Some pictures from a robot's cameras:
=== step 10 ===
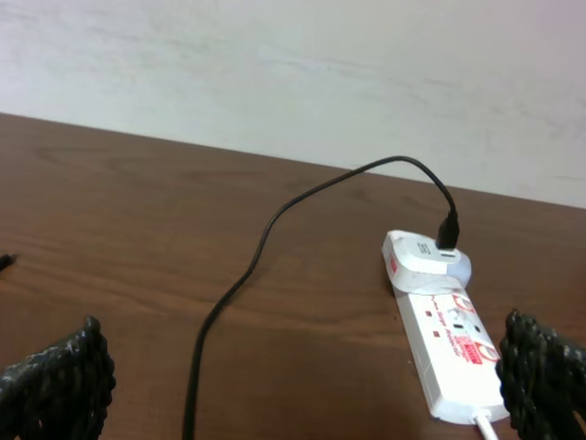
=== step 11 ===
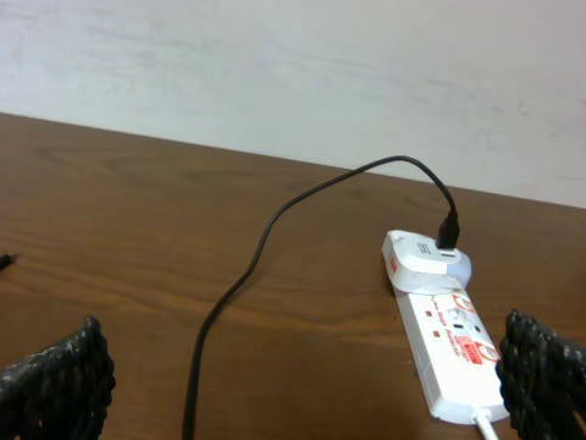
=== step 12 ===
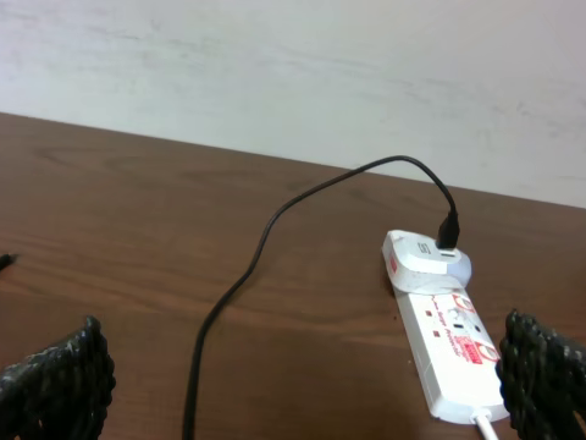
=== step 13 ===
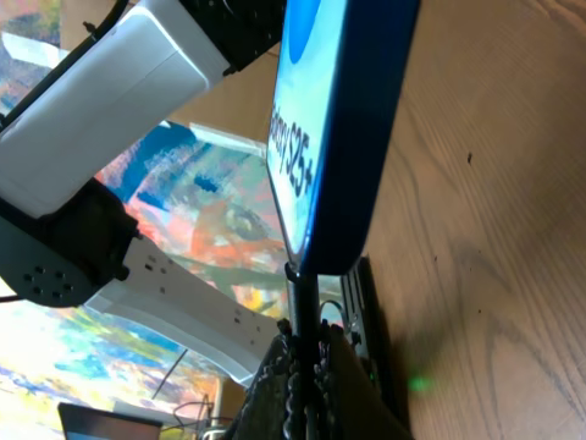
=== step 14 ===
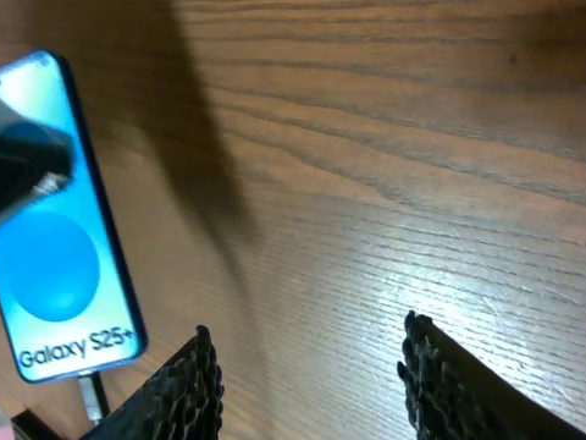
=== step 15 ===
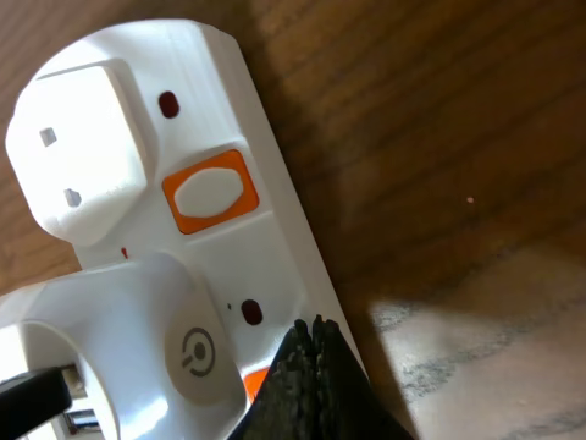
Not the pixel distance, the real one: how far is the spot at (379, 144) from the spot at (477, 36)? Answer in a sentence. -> Going straight from the spot at (379, 144) to the spot at (477, 36) covers 0.033 m.
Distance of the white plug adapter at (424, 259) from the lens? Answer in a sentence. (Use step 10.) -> The white plug adapter at (424, 259) lies at roughly 0.340 m from the camera.
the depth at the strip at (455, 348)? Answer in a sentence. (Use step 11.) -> In camera coordinates, the strip at (455, 348) has a depth of 0.293 m.
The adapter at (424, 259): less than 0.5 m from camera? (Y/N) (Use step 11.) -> Y
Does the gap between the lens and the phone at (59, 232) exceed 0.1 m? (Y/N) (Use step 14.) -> Y
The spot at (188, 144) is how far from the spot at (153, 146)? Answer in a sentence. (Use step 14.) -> The distance separating the spot at (153, 146) and the spot at (188, 144) is roughly 0.036 m.
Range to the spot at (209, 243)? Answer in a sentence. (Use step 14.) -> From the lens, the spot at (209, 243) is about 0.261 m away.
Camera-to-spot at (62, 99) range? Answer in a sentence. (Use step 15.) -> The estimated depth of the spot at (62, 99) from the camera is 0.104 m.
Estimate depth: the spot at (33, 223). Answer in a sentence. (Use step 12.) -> The camera is separated from the spot at (33, 223) by 0.391 m.
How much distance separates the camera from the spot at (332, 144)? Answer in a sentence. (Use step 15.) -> The depth of the spot at (332, 144) is 0.108 m.
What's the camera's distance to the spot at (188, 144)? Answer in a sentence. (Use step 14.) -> Looking through the camera, the spot at (188, 144) is about 0.249 m away.
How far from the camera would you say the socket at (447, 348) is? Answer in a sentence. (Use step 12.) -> The distance from the camera to the socket at (447, 348) is 0.292 m.
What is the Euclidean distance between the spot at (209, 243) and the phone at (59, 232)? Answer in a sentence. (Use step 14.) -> Between the spot at (209, 243) and the phone at (59, 232), the distance is 0.090 m.
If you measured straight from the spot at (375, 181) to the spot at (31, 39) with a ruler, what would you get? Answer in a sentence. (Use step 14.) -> Between the spot at (375, 181) and the spot at (31, 39), the distance is 0.318 m.
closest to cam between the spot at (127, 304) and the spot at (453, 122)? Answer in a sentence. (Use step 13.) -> Measured from the camera, the closer of the spot at (127, 304) and the spot at (453, 122) is the spot at (127, 304).
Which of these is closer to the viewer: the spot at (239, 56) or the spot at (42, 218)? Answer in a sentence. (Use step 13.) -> Of the spot at (239, 56) and the spot at (42, 218), the camera is closer to the spot at (239, 56).
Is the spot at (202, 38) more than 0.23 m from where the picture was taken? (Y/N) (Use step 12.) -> Y
